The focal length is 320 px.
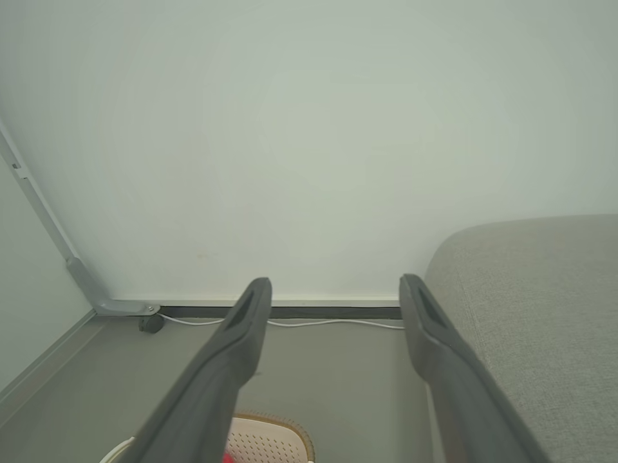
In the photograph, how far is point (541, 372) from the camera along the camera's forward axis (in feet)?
0.807

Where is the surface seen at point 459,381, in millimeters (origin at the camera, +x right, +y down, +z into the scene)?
(33, 32, 64)

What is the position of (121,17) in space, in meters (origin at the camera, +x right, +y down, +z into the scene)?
(-0.347, -0.396, 0.619)

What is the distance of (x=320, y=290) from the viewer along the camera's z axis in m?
0.844

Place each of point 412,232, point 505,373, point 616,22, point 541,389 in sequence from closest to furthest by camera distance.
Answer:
point 541,389, point 505,373, point 616,22, point 412,232

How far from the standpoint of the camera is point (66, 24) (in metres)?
0.644

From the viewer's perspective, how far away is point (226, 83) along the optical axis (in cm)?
63.7

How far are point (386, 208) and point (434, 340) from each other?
63.4cm

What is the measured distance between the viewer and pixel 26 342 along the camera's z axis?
785 millimetres

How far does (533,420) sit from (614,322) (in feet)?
0.425

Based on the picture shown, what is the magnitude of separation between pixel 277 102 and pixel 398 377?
62.5cm

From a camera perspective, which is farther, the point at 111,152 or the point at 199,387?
the point at 111,152

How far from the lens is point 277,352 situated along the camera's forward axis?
31.17 inches

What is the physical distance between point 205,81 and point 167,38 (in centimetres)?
9.5

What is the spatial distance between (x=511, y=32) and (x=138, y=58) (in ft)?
2.202

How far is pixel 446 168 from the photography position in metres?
0.622

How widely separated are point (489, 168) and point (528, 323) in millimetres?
401

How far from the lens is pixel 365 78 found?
58.1 centimetres

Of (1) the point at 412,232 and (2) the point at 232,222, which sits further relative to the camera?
(2) the point at 232,222

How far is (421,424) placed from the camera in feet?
1.803

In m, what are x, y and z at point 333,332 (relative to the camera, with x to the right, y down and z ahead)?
(0.062, 0.269, 0.824)

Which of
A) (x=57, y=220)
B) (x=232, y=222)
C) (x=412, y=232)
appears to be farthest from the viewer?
(x=57, y=220)

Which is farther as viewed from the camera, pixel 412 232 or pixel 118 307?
pixel 118 307
